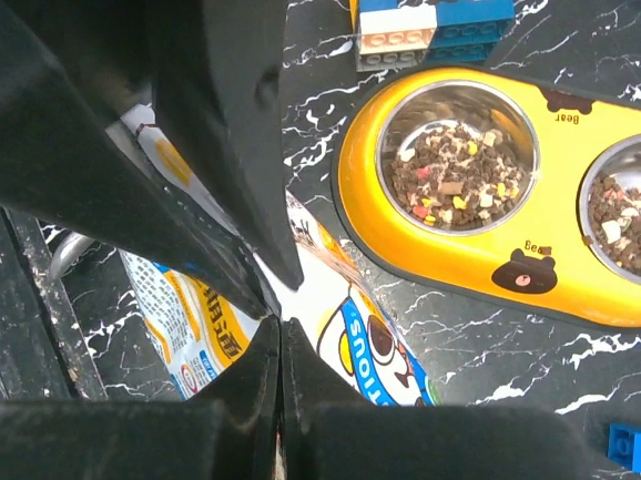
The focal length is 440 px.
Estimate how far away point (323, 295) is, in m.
0.201
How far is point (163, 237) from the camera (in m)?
0.101
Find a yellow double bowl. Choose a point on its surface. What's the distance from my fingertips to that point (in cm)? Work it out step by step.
Where the fingertips would meet: pixel (282, 328), depth ≈ 14.9 cm
Yellow double bowl: pixel (572, 139), depth ≈ 36.9 cm
Forward = object depth - fingertip depth = 36.9 - 14.9 = 22.0 cm
Right of the fingertips ≈ 24.7 cm
Down from the fingertips ≈ -13.3 cm
Total distance = √(forward² + right² + down²) = √(22.0² + 24.7² + (-13.3)²) = 35.7 cm
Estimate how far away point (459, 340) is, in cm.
40.9
